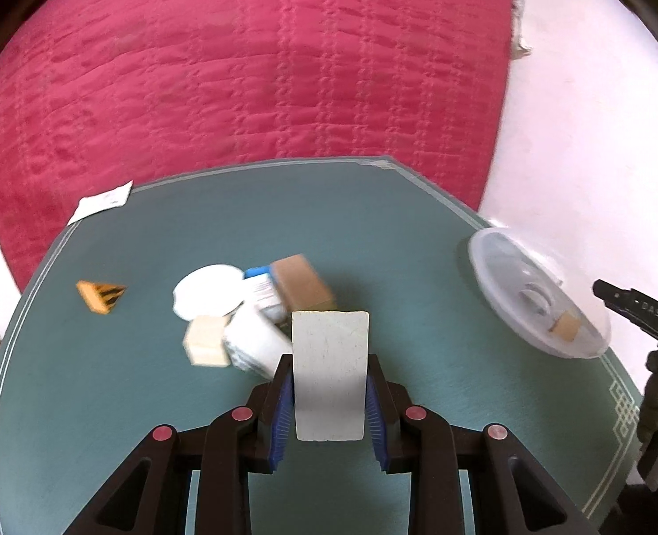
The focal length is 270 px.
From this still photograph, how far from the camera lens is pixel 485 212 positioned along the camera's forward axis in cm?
97.4

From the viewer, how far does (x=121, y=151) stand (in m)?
0.45

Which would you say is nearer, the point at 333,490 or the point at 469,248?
the point at 333,490

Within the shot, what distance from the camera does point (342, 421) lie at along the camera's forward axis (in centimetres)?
10.1

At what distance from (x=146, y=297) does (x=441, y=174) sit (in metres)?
0.86

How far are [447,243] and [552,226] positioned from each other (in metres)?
0.69

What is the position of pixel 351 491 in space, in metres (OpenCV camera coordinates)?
(0.013, 0.132, 0.122)

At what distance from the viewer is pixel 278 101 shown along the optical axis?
54.2 centimetres

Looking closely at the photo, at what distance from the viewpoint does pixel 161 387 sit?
164mm

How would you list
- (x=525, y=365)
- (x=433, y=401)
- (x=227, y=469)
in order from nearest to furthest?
(x=227, y=469), (x=433, y=401), (x=525, y=365)

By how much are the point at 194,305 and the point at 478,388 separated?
9.55 inches

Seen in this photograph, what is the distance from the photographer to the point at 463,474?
0.413ft

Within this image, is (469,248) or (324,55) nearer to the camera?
(469,248)

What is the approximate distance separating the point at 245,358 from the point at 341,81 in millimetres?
645

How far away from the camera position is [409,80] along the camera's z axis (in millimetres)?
594

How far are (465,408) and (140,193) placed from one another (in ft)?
2.04

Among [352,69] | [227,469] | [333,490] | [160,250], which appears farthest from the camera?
[352,69]

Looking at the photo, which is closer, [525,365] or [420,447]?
[420,447]

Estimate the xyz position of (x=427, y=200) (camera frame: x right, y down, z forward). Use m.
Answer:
(0.178, -0.125, 0.467)

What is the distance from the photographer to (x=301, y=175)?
50.6cm

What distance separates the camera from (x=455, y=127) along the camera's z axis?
723mm

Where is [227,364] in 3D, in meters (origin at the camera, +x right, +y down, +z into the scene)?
(-0.077, 0.071, 0.186)

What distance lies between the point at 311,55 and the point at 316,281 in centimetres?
58.1
